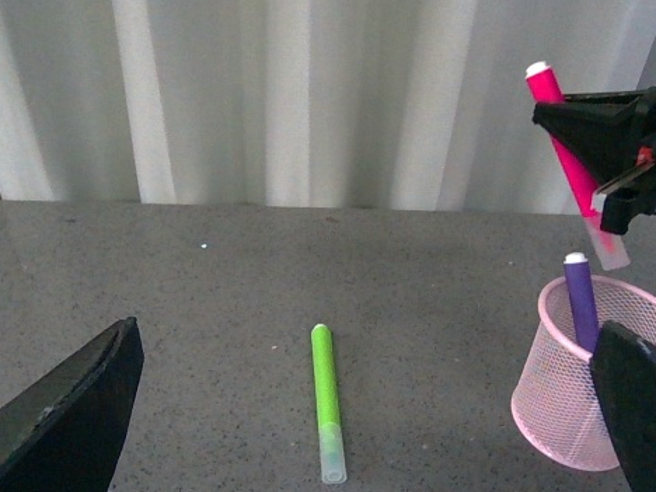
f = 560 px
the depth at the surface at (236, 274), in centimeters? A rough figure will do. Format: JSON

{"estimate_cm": 54}

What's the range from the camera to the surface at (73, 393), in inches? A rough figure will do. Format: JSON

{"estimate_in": 3}

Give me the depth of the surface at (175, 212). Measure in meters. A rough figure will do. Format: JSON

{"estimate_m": 0.63}

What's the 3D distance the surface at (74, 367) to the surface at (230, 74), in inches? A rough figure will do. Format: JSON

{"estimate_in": 22}

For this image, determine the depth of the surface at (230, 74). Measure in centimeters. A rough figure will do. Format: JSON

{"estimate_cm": 60}

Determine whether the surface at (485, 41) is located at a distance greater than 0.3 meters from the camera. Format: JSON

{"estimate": true}

